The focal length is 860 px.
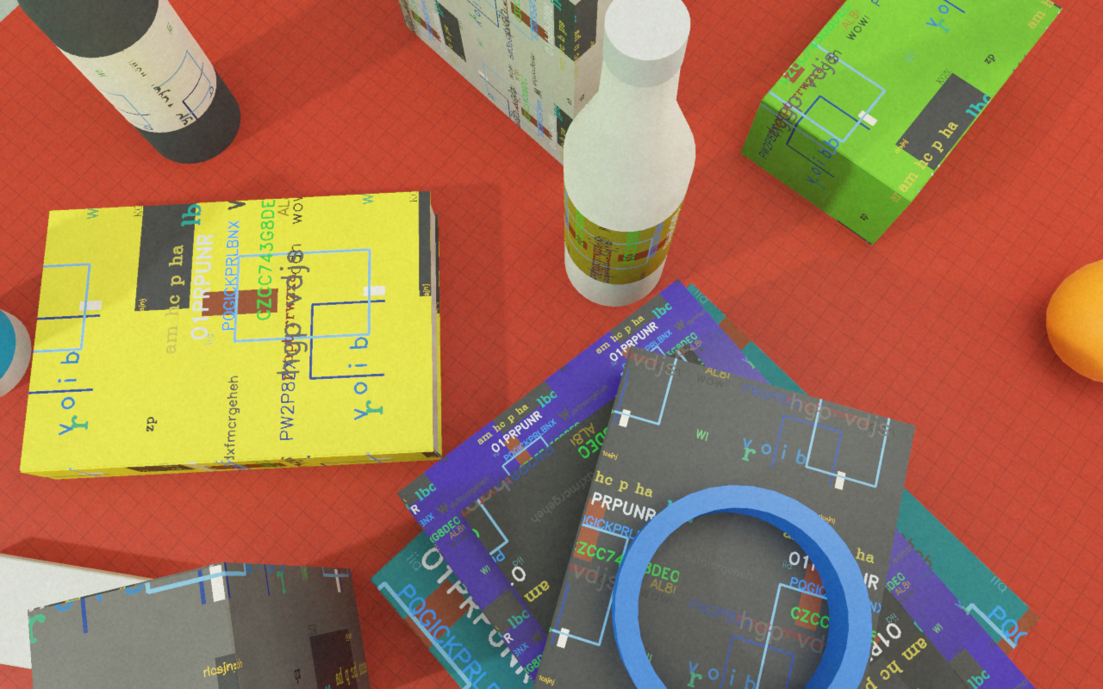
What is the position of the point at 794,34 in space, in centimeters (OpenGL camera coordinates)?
(15.9, 20.3, -56.2)

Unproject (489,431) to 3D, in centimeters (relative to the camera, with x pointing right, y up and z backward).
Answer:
(-2.9, -4.0, -39.6)

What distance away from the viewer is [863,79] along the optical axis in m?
0.481

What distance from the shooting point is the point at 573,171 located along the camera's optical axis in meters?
0.384

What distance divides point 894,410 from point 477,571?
0.265 m

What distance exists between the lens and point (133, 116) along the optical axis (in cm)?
49.3

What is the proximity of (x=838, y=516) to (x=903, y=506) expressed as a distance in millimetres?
88

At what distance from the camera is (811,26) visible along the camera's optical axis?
56.4 cm

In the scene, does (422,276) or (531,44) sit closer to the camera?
(531,44)

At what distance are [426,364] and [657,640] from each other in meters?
0.207

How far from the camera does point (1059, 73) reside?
0.551 m

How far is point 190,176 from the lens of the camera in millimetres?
544

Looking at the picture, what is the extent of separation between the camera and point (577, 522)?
0.376 m

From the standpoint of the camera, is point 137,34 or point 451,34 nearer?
point 137,34

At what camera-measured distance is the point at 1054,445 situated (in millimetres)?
489

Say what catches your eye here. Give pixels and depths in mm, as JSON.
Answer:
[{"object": "bottle", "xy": [628, 156], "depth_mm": 356}, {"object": "box", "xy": [888, 100], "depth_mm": 477}]

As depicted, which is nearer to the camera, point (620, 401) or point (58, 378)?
point (620, 401)

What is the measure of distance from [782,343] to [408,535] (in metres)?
0.244
